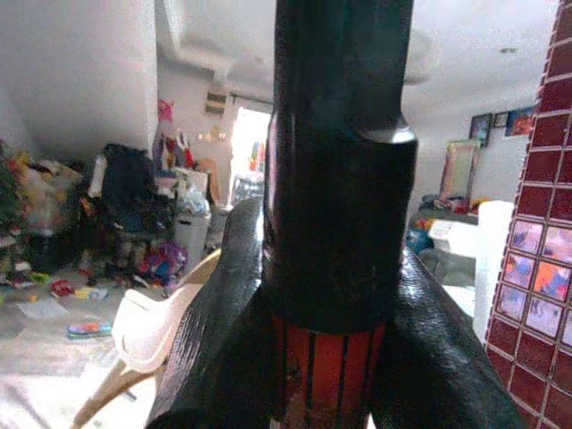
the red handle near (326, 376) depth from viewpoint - 0.06 meters
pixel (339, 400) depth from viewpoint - 0.06 meters
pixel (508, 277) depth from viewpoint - 0.55 meters
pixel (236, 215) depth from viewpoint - 0.08 meters
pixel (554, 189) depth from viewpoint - 0.50 meters
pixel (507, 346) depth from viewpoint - 0.53 meters
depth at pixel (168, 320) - 0.85 meters
